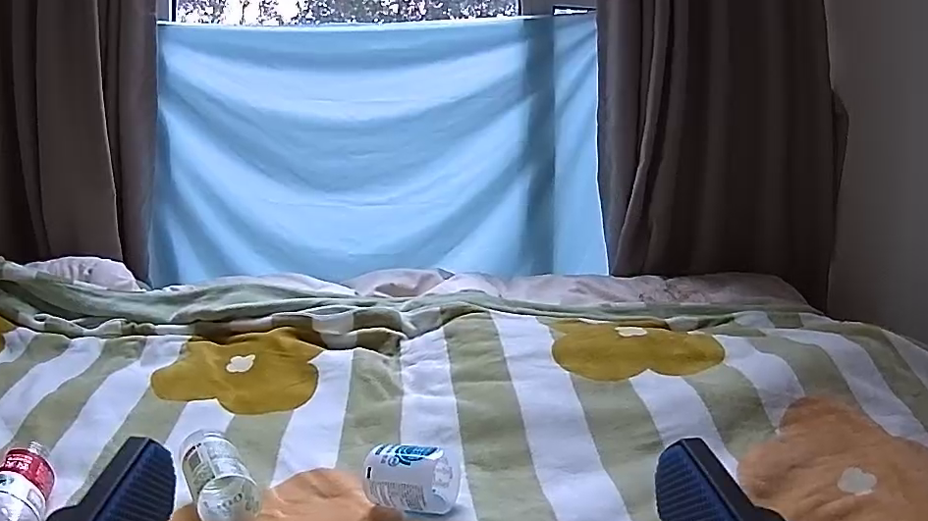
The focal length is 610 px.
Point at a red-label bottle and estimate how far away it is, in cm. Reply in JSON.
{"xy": [16, 491], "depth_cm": 45.8}
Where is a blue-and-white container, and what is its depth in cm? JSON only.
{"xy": [409, 480], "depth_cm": 51.8}
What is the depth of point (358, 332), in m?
0.902
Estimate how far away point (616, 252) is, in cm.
129.1
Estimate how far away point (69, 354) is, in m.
0.828
